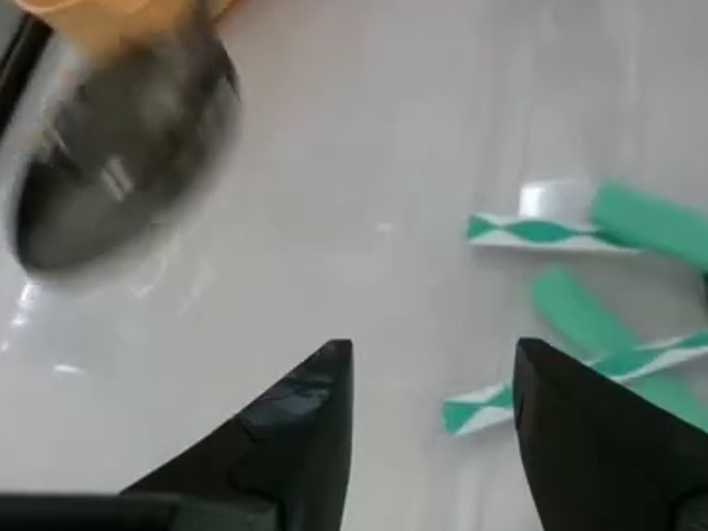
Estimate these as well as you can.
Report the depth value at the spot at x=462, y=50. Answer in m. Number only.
0.335
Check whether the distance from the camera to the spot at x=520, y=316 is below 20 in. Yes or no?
Yes.
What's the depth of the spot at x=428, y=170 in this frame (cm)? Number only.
31.1
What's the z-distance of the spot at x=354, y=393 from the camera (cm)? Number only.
27.5
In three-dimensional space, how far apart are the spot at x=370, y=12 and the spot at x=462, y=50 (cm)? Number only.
7.2
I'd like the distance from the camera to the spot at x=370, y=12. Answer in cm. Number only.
37.4
